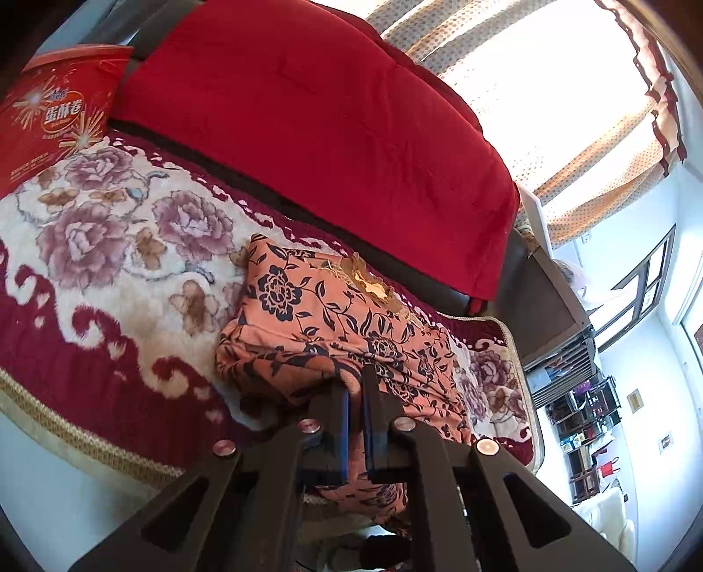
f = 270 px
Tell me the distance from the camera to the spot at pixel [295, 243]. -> 18.9 in
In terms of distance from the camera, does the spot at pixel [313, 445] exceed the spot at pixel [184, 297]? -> Nope
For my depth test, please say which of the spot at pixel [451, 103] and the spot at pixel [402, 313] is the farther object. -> The spot at pixel [451, 103]
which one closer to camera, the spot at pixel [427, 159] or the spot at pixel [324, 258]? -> The spot at pixel [324, 258]
